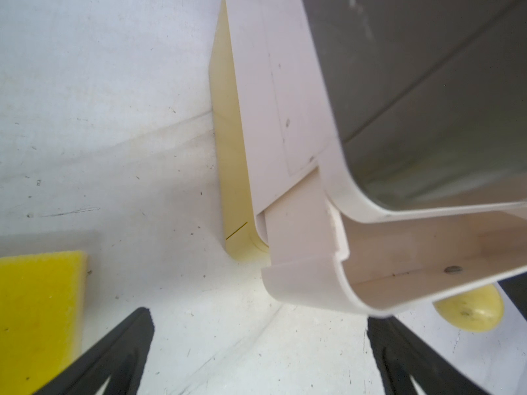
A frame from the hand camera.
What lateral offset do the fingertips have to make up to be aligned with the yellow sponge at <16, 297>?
Left by 13 cm.
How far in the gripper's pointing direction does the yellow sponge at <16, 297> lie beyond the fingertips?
2 cm.
